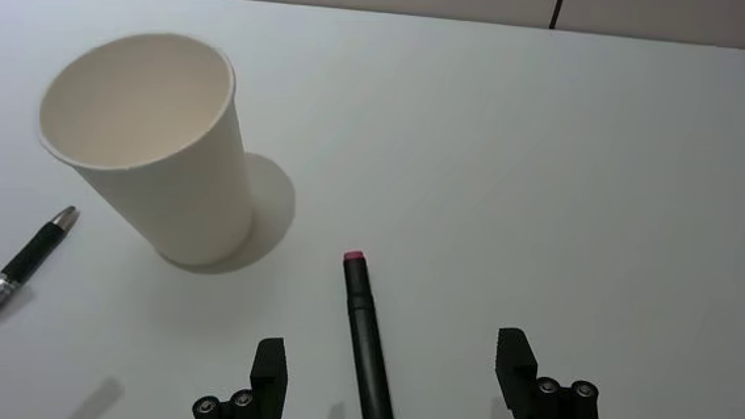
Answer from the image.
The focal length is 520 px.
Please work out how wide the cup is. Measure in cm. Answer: About 11.5 centimeters.
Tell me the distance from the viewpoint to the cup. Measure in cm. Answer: 27.7 centimeters, roughly.
